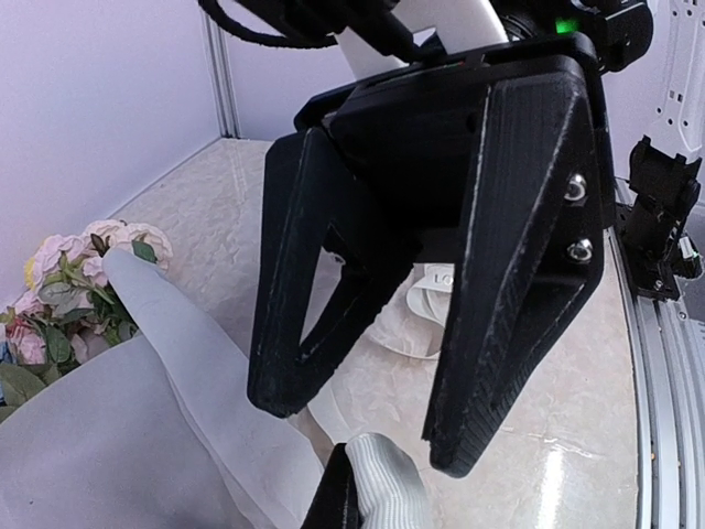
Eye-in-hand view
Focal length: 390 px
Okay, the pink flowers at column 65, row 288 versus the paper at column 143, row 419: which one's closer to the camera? The paper is the nearer one.
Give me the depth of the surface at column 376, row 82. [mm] The camera is 109 mm from the surface at column 376, row 82.
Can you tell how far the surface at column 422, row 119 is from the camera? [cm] 8.7 cm, roughly.
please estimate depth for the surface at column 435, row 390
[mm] The surface at column 435, row 390 sits about 63 mm away.
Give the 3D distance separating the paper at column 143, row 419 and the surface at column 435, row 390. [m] approx 0.224 m
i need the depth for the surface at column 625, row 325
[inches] Depth: 12.9 in.
